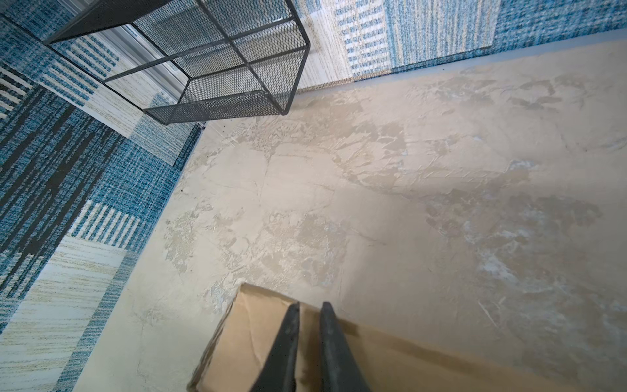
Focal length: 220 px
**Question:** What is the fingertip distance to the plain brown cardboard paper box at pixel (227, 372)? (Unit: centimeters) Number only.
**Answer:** 4.5

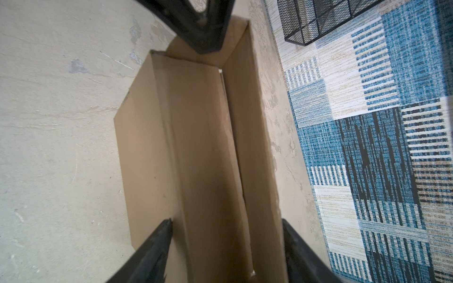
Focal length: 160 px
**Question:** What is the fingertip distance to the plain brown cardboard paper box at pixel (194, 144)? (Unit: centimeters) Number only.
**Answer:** 5.0

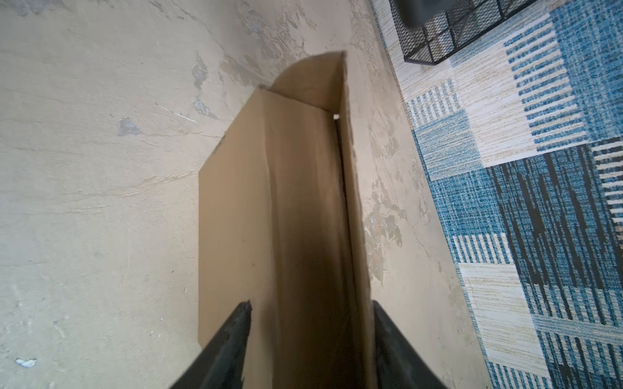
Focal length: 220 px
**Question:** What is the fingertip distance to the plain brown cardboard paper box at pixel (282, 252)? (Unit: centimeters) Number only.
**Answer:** 2.8

